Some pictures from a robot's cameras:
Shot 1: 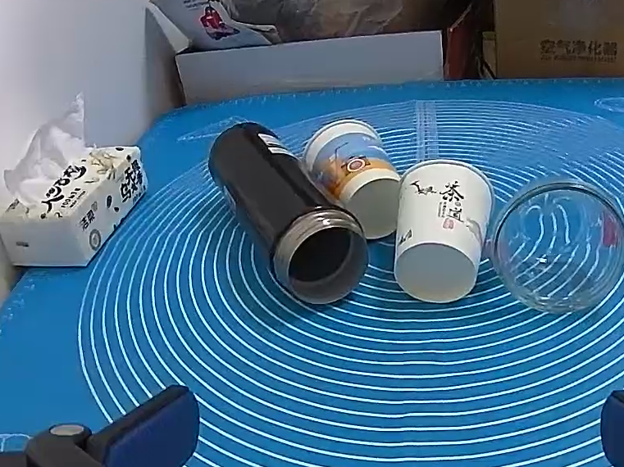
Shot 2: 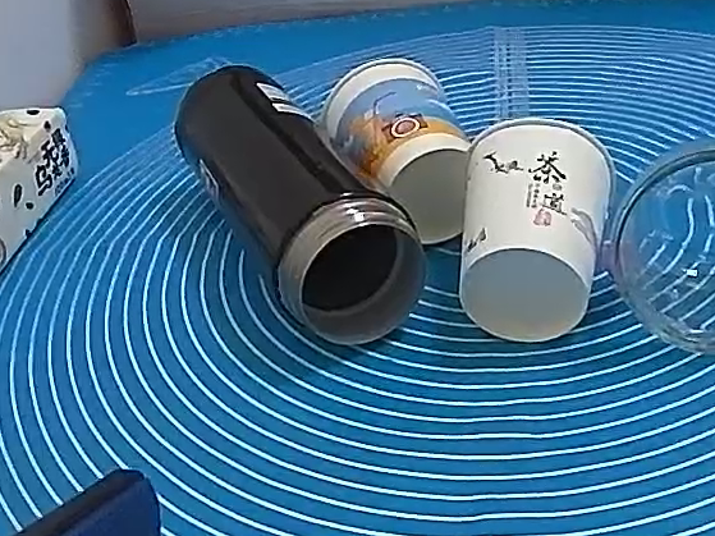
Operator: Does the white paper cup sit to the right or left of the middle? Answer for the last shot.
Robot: right
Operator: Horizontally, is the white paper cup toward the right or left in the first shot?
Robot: right
